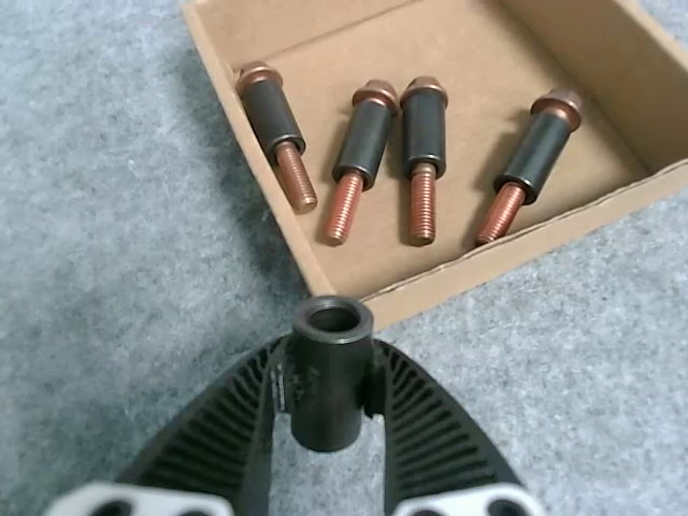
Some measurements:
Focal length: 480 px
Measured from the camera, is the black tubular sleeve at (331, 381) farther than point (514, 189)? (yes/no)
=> no
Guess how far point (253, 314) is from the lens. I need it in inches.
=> 6.9
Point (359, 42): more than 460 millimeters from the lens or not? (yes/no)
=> no
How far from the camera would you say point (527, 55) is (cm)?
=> 21.8
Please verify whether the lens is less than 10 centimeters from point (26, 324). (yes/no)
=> no
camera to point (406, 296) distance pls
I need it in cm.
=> 14.7
